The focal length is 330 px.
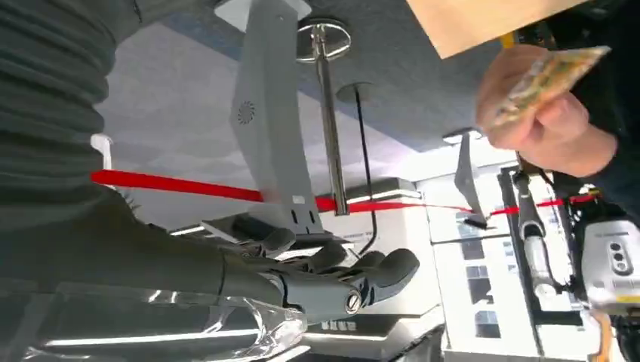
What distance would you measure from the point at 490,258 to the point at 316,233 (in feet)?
15.960

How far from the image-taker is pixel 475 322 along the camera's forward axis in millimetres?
5070

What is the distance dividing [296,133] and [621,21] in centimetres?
92.8

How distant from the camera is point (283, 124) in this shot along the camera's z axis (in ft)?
3.910

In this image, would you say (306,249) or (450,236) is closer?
(306,249)

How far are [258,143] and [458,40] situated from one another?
30.59 inches

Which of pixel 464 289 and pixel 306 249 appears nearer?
pixel 306 249

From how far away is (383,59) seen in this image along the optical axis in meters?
1.885

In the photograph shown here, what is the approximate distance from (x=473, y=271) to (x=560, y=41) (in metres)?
5.134

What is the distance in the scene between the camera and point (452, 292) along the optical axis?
5.338 metres

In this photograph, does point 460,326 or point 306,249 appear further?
point 460,326

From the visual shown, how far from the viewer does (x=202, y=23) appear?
4.566 ft

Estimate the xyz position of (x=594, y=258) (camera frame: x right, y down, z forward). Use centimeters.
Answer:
(116.9, 32.2, 138.0)

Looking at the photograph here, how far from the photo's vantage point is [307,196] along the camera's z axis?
1.187 metres

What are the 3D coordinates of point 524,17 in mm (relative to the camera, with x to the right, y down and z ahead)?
(290, -235, 459)

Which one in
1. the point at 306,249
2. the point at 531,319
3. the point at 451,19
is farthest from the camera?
the point at 531,319

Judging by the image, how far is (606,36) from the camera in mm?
708

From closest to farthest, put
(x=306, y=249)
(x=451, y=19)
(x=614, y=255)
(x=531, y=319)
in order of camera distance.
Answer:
(x=451, y=19)
(x=306, y=249)
(x=614, y=255)
(x=531, y=319)

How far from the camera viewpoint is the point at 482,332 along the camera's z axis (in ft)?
16.382

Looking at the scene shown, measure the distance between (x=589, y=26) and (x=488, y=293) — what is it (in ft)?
16.994

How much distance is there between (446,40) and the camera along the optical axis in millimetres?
498

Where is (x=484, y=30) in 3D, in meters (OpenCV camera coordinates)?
(0.244, -0.227, 0.482)

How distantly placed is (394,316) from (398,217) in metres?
1.480
